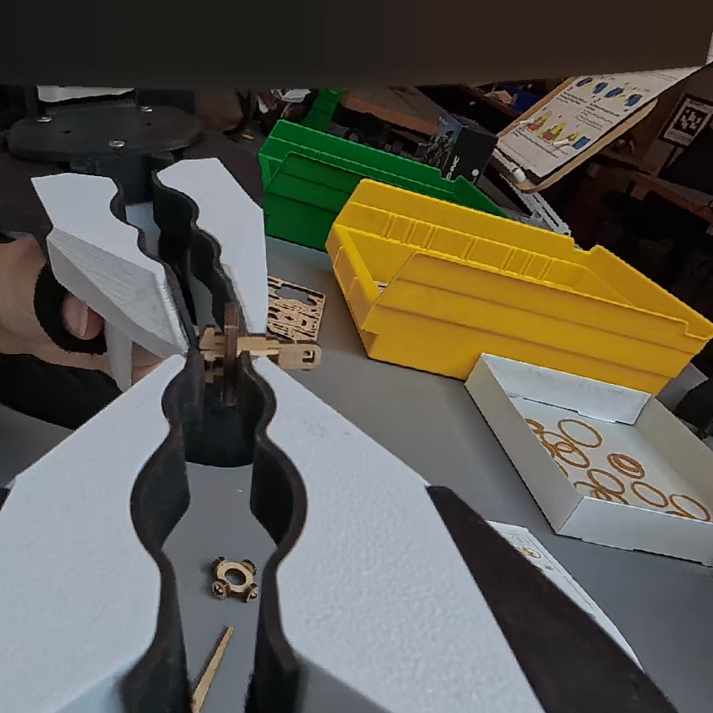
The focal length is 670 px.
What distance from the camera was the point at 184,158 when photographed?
0.24 meters

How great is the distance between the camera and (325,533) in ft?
0.28

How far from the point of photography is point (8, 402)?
0.35 m

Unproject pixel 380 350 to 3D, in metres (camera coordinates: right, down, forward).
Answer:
(0.016, -0.003, 0.582)

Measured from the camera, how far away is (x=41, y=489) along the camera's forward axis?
8.7cm

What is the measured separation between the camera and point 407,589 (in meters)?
0.08

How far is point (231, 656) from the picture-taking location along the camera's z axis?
0.27m

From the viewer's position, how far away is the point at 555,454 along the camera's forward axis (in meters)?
0.55

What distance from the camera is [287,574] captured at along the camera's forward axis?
0.260ft

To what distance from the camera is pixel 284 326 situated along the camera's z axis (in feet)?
1.91
